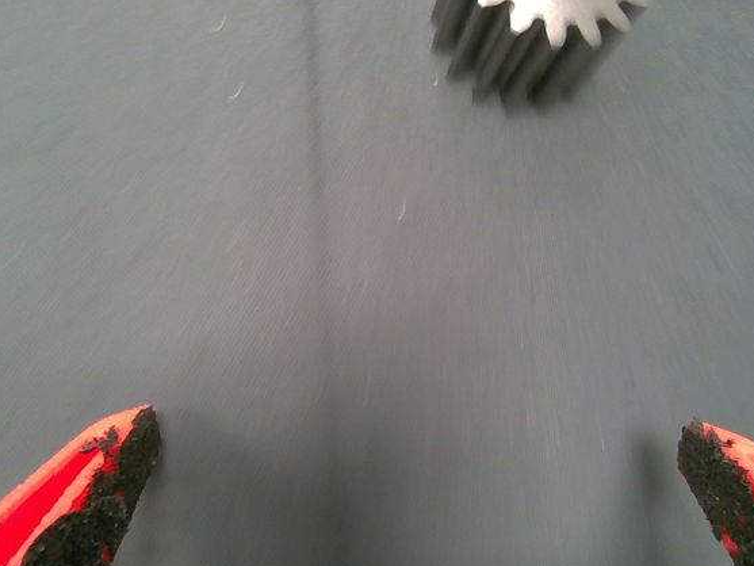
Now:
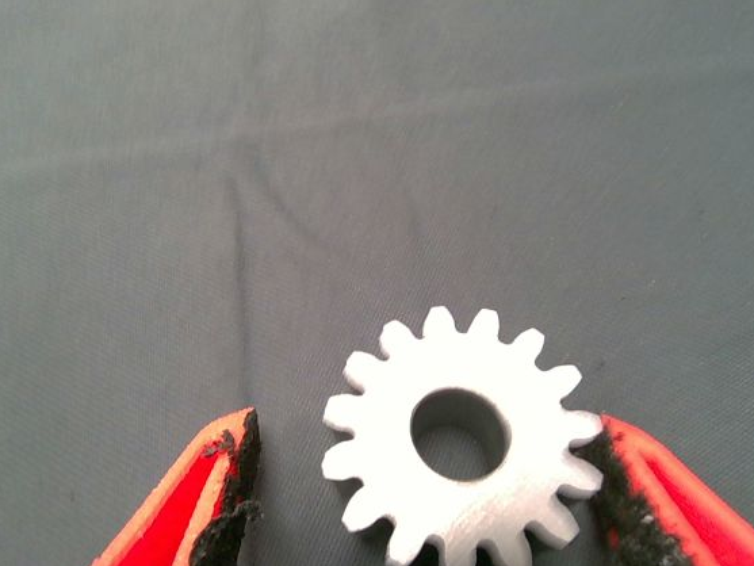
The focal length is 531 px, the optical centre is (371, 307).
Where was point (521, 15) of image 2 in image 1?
out of view
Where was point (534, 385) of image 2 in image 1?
out of view
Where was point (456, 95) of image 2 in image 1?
out of view
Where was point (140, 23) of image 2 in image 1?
out of view
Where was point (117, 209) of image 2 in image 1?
out of view
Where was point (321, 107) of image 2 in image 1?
out of view
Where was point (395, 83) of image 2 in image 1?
out of view
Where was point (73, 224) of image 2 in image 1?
out of view
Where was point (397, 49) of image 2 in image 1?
out of view
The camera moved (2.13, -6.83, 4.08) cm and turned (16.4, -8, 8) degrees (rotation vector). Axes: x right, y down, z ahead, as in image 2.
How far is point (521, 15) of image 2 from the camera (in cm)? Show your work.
Match in image 1: out of view, so can't triangulate
Estimated depth: about 16.5 cm
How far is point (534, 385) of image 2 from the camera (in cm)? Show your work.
Match in image 1: out of view, so can't triangulate
Estimated depth: about 8.6 cm
